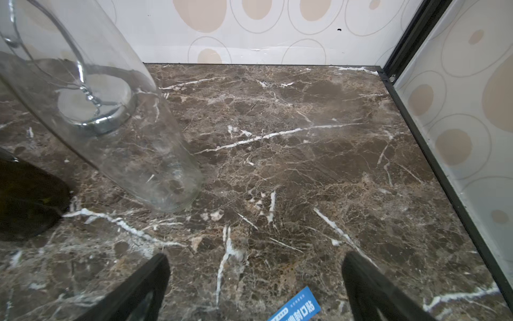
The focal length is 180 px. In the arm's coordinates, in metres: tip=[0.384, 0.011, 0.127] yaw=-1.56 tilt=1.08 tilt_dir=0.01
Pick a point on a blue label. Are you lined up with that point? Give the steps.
Blue label: pixel (302, 308)
Going straight down, the gripper lands at: (257, 279)
Gap right in the picture ~ 0.043 m
Gap up in the picture ~ -0.022 m
Picture right, in the arm's axes = (cos(yaw), sin(yaw)) = (cos(-1.56), sin(-1.56)) = (0.011, -1.000)
Picture up, in the arm's axes = (-sin(yaw), cos(yaw)) = (1.000, 0.011)
Move = gap right * picture right + gap up * picture up = 0.043 * (0.011, -1.000) + (-0.022) * (1.000, 0.011) = (-0.022, -0.043) m
New position = tip + move = (0.384, 0.011) + (-0.022, -0.043) = (0.362, -0.032) m
Length of the move = sqrt((-0.022)**2 + (-0.043)**2) = 0.048 m
Lined up (within 0.02 m)? 0.048 >= 0.02, so no
